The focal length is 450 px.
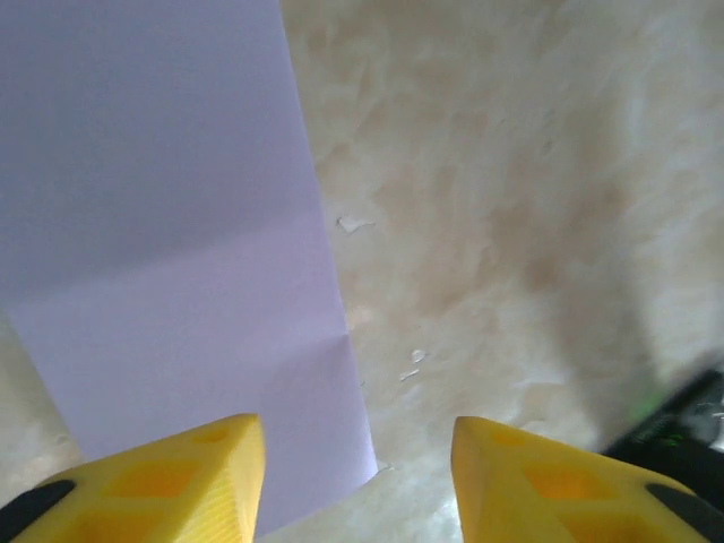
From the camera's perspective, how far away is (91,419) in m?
0.147

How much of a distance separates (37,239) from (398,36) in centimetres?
14.3

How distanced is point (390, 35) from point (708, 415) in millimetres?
389

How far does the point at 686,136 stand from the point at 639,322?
122mm

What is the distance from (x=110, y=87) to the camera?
13.0 centimetres

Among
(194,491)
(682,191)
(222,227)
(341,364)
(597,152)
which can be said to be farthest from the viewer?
(682,191)

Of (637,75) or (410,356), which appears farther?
(637,75)

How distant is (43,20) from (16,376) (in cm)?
10.3

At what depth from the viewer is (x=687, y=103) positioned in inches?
10.62

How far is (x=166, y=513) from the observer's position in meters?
0.058

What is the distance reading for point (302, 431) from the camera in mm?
188

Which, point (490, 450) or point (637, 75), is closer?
point (490, 450)

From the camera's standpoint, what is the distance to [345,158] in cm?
17.1

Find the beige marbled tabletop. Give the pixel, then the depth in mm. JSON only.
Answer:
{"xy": [520, 226], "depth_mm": 224}

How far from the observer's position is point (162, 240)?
146mm

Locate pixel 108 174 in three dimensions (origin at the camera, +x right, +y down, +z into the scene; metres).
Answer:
(-0.075, -0.031, 0.135)

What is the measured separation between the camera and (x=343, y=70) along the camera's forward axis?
0.535 feet

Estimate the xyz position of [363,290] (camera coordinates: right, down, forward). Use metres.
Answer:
(0.004, 0.006, 0.187)
